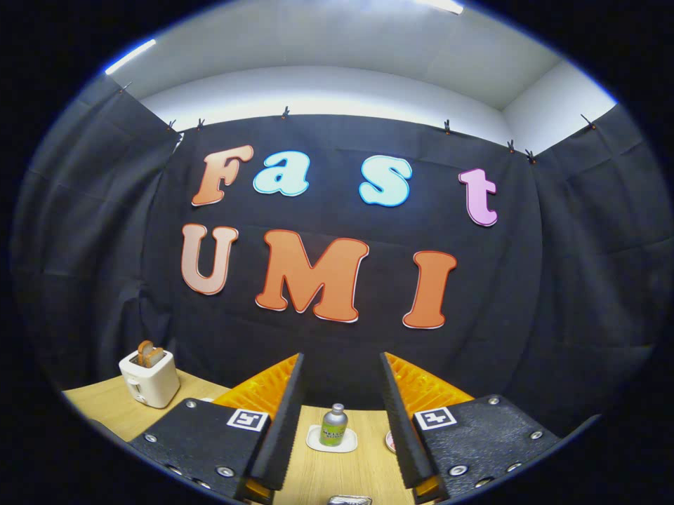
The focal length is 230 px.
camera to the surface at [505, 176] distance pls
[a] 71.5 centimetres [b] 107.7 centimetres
a
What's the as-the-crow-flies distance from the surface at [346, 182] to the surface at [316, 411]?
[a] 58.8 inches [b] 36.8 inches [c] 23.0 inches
b
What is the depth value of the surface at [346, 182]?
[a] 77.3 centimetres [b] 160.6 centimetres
a
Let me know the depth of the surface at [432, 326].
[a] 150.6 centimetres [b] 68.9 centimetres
b
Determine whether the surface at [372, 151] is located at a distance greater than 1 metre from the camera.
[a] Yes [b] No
b
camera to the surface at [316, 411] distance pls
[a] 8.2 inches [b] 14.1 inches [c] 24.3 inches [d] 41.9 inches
c
